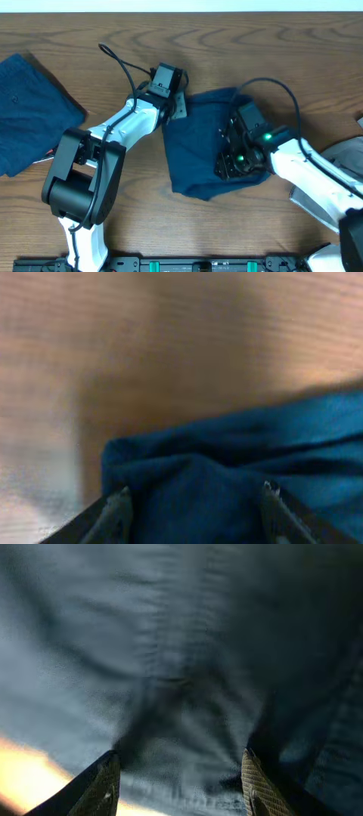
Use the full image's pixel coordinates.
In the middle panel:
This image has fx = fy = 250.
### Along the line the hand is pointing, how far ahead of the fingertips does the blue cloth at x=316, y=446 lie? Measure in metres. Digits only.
0.029

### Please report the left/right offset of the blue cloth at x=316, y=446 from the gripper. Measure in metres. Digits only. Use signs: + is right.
0.060

